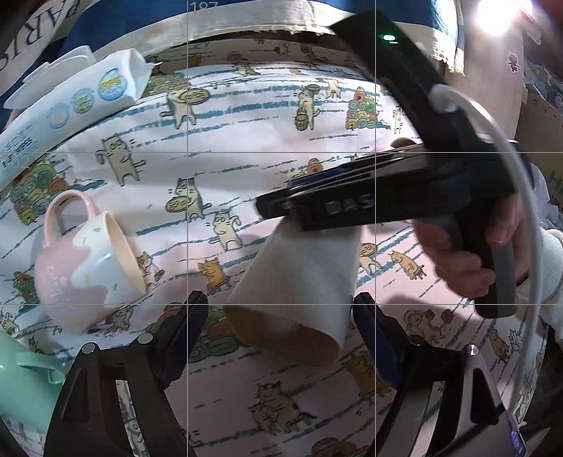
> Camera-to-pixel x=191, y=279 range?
186 millimetres
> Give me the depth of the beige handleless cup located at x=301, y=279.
90 millimetres
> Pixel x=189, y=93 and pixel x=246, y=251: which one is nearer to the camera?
pixel x=189, y=93
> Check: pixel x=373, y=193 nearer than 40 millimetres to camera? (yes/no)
no
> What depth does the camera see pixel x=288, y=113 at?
213 millimetres
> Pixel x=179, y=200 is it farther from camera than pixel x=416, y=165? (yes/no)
yes
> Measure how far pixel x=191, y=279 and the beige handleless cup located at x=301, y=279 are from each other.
135 millimetres
